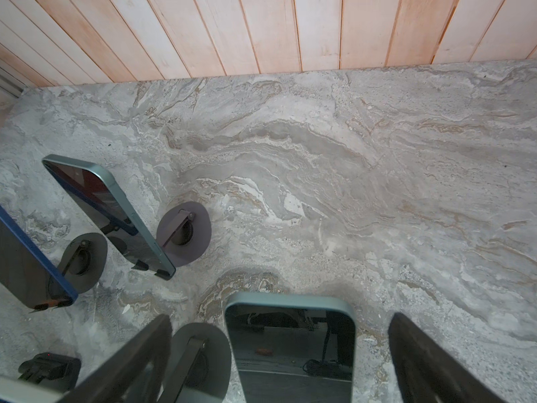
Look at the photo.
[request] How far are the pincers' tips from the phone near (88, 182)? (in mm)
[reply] 190 mm
